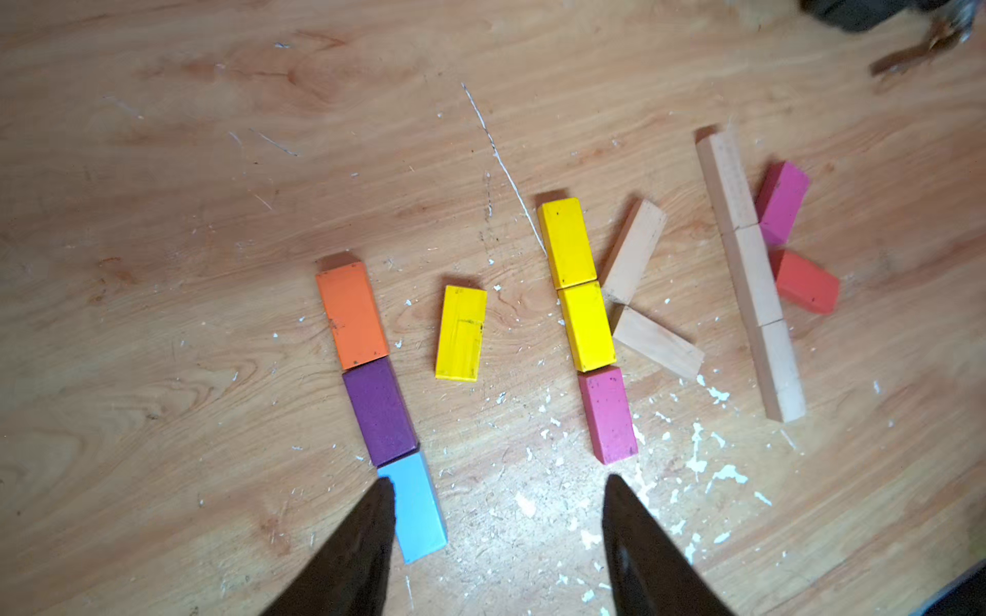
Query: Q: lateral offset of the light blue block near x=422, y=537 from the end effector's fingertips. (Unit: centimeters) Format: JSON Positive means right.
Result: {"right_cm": -4.9}
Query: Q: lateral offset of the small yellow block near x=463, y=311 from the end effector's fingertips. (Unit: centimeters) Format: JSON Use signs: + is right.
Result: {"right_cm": -2.4}
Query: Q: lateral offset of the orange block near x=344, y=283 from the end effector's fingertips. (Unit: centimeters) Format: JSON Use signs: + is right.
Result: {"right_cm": -10.0}
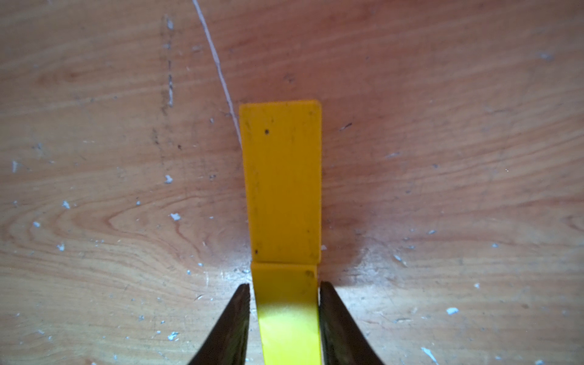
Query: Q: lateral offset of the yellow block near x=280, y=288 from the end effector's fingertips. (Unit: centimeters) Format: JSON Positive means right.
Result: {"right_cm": -0.3}
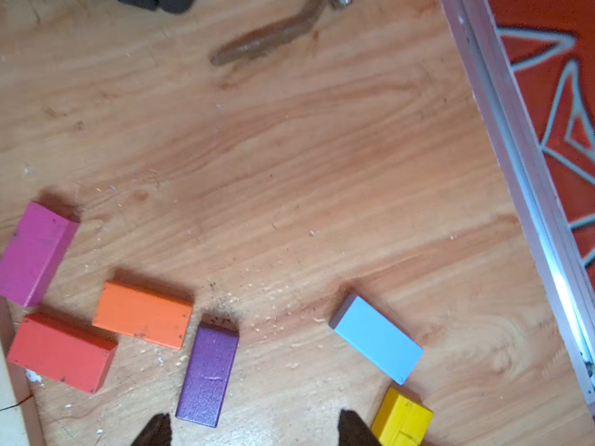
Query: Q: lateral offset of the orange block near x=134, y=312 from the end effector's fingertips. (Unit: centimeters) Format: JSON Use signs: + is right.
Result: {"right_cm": -8.5}
